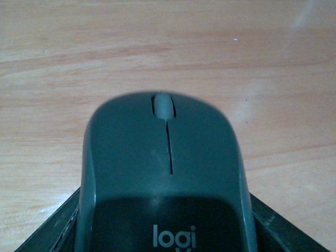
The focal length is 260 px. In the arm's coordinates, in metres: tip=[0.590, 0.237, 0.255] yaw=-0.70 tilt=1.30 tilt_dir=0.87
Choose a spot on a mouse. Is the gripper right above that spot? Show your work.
Mouse: pixel (166, 191)
Going straight down, the gripper lands at: (157, 192)
Gap right in the picture ≈ 0.000 m
Gap up in the picture ≈ -0.013 m
Picture right, in the arm's axes = (cos(yaw), sin(yaw)) = (cos(-0.70), sin(-0.70)) = (0.765, -0.644)
Picture up, in the arm's axes = (-sin(yaw), cos(yaw)) = (0.644, 0.765)
Move = gap right * picture right + gap up * picture up = 0.000 * (0.765, -0.644) + (-0.013) * (0.644, 0.765) = (-0.008, -0.010) m
Goal = tip + move = (0.590, 0.237) + (-0.008, -0.010) = (0.582, 0.227) m
Distance to move = sqrt((-0.008)^2 + (-0.010)^2) = 0.013 m
Lined up (within 0.02 m)? 0.013 < 0.02, so yes
